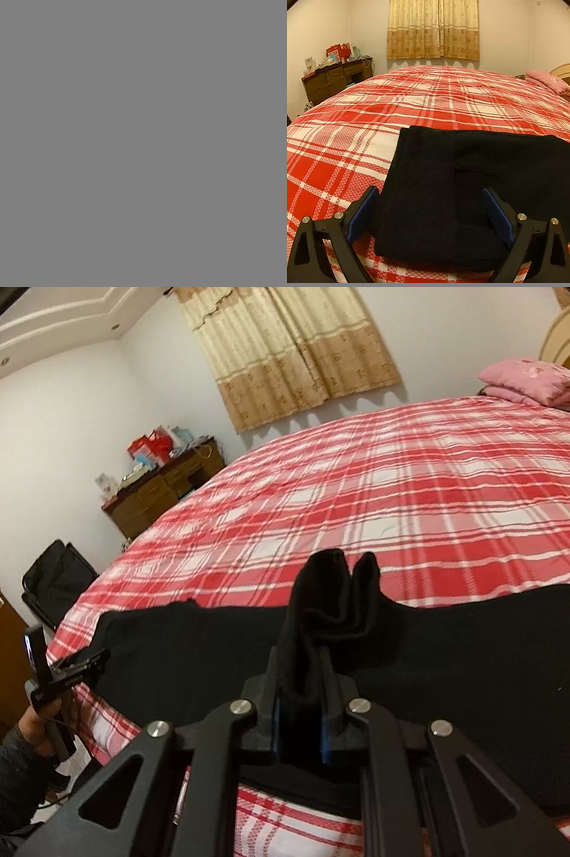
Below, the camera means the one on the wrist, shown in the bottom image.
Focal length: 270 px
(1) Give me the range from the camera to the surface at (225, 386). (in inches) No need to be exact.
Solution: about 81 in
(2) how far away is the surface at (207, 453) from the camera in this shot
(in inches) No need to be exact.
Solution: about 94 in
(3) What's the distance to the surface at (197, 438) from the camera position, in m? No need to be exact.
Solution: about 2.48 m
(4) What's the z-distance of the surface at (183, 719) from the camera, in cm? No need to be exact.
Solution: about 20 cm
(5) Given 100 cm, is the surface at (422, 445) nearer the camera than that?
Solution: yes
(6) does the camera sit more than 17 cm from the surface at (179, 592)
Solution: yes
